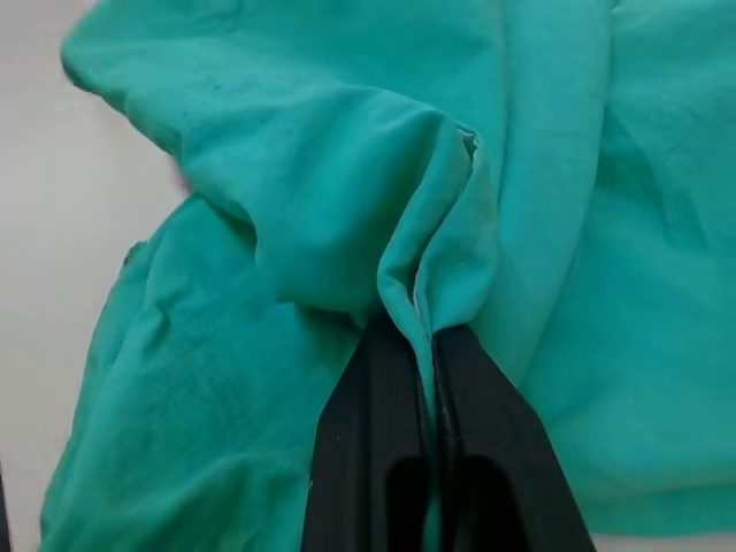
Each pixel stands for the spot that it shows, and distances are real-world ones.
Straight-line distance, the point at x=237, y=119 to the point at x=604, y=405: 103 millimeters.
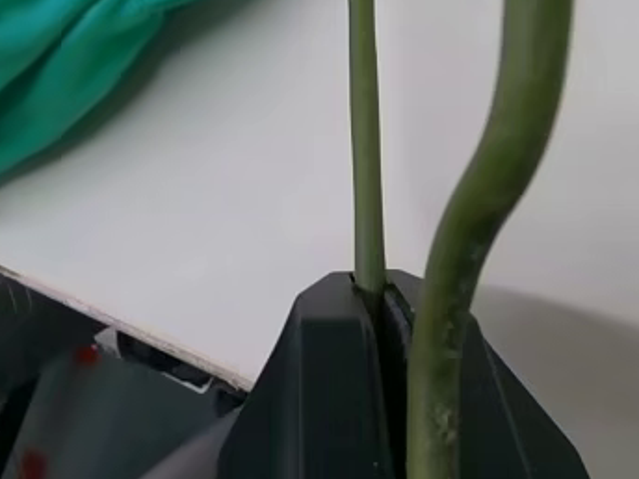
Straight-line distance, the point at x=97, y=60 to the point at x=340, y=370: 102 millimeters.
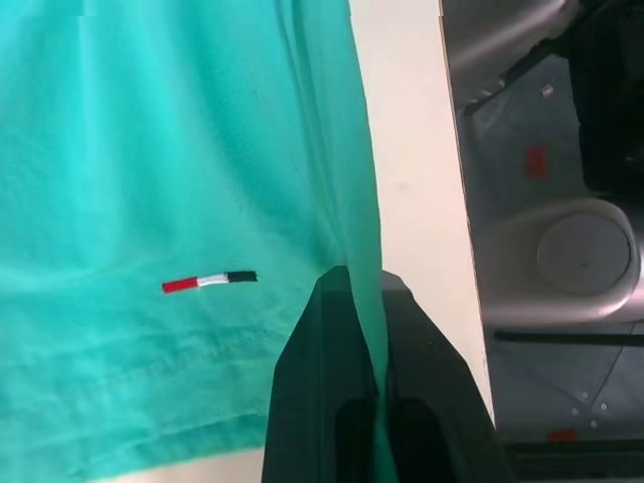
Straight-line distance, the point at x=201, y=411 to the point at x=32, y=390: 69 millimeters.
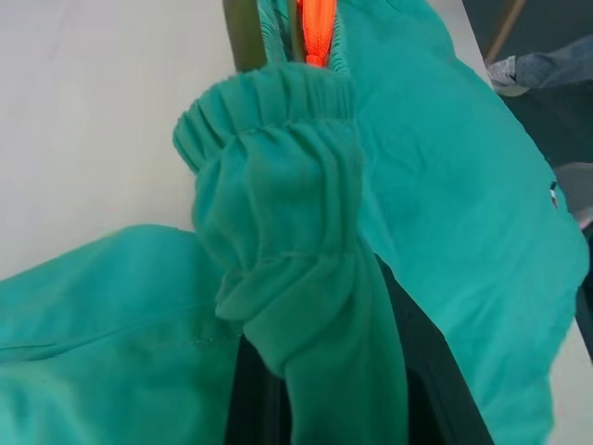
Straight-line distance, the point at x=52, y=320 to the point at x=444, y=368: 169 millimeters.
